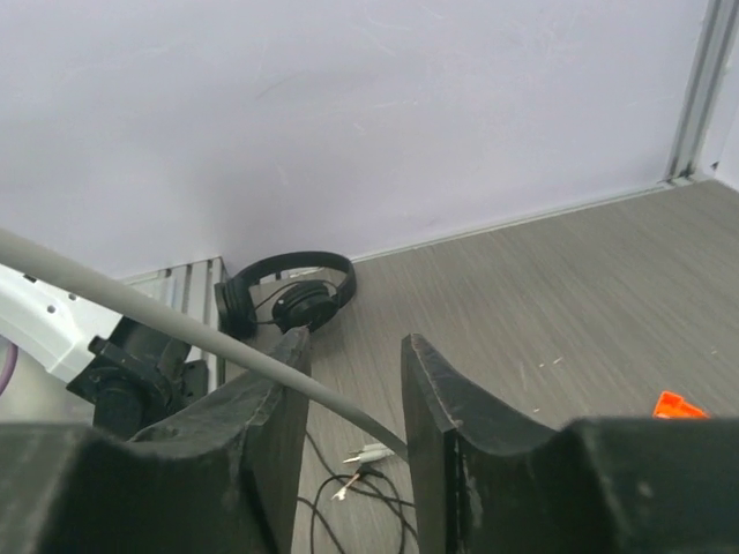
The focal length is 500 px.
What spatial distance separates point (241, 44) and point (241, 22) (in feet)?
0.075

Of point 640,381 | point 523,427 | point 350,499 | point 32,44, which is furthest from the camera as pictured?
point 32,44

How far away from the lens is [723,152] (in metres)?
0.728

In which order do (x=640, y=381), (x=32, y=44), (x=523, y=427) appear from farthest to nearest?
1. (x=32, y=44)
2. (x=640, y=381)
3. (x=523, y=427)

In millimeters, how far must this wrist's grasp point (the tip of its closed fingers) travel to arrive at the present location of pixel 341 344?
408

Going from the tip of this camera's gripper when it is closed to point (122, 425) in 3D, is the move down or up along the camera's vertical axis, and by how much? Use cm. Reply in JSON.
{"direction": "down", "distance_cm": 9.3}

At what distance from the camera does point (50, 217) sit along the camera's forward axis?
640mm

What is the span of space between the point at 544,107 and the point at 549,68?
52 mm

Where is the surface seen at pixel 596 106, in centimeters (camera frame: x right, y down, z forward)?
(32.3, -24.2, 71.3)

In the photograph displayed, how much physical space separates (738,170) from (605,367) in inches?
17.41

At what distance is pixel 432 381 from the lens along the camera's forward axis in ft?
0.331

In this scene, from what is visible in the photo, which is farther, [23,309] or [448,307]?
[448,307]

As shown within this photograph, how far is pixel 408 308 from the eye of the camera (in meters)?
0.586

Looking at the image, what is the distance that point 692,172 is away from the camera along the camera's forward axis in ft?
2.564

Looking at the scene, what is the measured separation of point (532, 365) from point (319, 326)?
0.747 ft

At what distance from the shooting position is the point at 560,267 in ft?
1.998

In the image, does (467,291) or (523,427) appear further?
(467,291)

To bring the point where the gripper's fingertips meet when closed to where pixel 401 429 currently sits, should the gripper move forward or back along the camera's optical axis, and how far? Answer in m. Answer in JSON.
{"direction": "forward", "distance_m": 0.305}

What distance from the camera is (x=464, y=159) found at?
0.717 meters

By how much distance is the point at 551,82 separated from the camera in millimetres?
677

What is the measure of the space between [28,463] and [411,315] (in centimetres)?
54.8

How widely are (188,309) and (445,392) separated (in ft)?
1.934

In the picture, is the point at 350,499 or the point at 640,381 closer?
the point at 350,499

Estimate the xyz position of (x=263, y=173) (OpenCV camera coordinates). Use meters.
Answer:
(-0.141, -0.138, 0.667)

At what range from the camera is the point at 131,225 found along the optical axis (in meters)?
0.670

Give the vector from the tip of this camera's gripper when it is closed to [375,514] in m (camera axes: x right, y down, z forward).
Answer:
(0.010, 0.170, 0.246)

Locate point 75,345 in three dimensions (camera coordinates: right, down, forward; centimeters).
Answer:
(-21.0, 4.9, 35.1)
